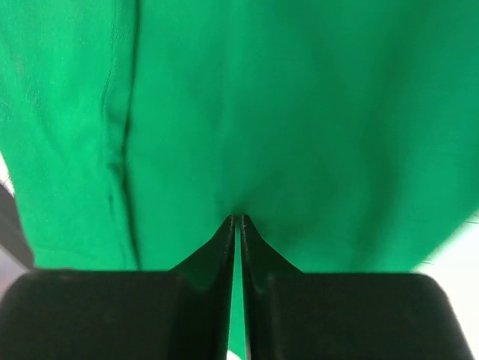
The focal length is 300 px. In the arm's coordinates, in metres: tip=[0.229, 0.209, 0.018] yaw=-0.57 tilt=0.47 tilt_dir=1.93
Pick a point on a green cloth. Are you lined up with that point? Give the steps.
Green cloth: pixel (318, 118)
Going straight down, the gripper lands at: (237, 220)
Offset right in the image ≈ 0.031 m
Offset up in the image ≈ 0.058 m
Image right, in the arm's axes = (cos(yaw), sin(yaw)) = (cos(-0.57), sin(-0.57)) = (0.842, -0.540)
Image up, in the arm's axes = (-sin(yaw), cos(yaw)) = (0.540, 0.842)
Move = offset right × image right + offset up × image up = 0.031 × (0.842, -0.540) + 0.058 × (0.540, 0.842) = (0.057, 0.032) m
Goal = tip + move = (0.229, 0.209) + (0.057, 0.032) = (0.286, 0.241) m
Distance to move = √(0.057² + 0.032²) = 0.065 m
Lined up (within 0.02 m)? 0.065 ≥ 0.02, so no
